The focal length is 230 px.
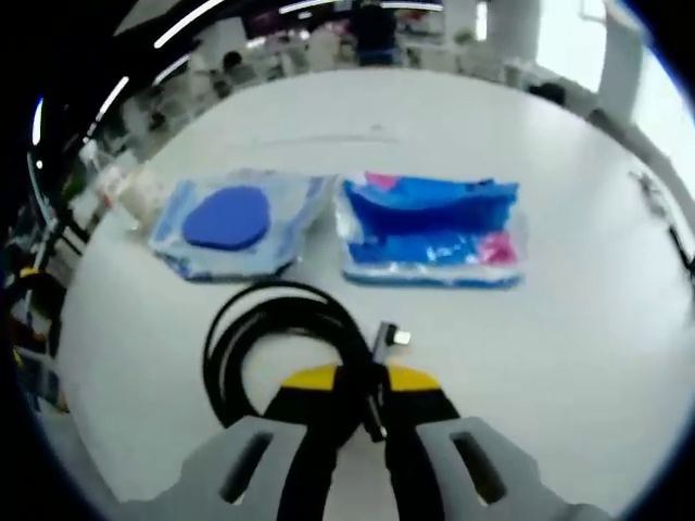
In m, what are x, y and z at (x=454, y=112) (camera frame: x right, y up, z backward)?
(0.166, 0.262, -0.308)

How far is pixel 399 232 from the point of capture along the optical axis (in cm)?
16.1

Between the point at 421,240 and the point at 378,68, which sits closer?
the point at 421,240

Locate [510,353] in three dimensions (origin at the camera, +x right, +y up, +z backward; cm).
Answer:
(9.7, -5.6, -11.5)

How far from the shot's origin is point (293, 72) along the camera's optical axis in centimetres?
166.1

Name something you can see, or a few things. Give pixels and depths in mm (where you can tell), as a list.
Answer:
- coiled black cable [277,342]
- blue disc [234,224]: 181 mm

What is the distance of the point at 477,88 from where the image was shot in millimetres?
426

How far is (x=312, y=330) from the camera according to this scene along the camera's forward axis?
13.5cm

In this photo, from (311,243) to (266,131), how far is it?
0.280 meters

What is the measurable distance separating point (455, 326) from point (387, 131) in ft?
0.837

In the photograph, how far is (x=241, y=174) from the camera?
0.720 ft

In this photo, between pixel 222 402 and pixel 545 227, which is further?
pixel 545 227

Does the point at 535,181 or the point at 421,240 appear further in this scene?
the point at 535,181

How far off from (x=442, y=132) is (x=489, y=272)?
8.69 inches

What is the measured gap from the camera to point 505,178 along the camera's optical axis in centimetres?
20.2

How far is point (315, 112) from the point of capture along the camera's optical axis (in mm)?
341

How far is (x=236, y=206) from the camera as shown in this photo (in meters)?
0.192

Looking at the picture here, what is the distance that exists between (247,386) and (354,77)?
0.727m
